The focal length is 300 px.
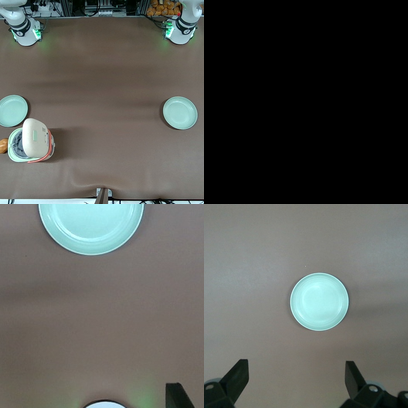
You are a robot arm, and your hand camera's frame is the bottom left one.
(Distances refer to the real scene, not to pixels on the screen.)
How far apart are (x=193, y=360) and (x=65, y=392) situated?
0.319 m

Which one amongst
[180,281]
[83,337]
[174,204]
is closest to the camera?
[174,204]

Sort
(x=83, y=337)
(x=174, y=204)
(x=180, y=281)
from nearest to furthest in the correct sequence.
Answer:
(x=174, y=204)
(x=180, y=281)
(x=83, y=337)

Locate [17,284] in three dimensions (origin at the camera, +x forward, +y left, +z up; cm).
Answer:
(63.1, 18.0, 4.8)

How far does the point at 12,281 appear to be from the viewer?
0.628 metres

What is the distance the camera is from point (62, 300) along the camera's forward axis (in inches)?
25.57

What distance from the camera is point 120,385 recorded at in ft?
2.449

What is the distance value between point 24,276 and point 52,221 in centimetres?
13.5

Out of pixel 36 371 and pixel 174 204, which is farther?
pixel 36 371

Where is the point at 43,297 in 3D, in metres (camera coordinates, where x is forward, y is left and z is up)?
(0.646, 0.128, 0.019)

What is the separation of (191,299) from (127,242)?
0.638ft

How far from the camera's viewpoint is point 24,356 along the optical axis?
27.67 inches

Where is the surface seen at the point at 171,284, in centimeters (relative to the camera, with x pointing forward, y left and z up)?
(64.5, -15.0, 4.7)

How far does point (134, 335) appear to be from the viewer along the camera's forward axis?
2.270 feet

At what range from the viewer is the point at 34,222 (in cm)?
58.0

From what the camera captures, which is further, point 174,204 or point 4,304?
point 4,304

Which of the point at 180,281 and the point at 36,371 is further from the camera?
the point at 36,371

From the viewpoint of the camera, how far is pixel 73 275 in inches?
24.73

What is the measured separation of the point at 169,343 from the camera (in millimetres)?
703

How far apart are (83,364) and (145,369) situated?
15.0 centimetres

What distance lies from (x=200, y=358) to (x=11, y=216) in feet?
1.758

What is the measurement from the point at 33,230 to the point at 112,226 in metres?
0.159

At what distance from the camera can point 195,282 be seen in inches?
25.40
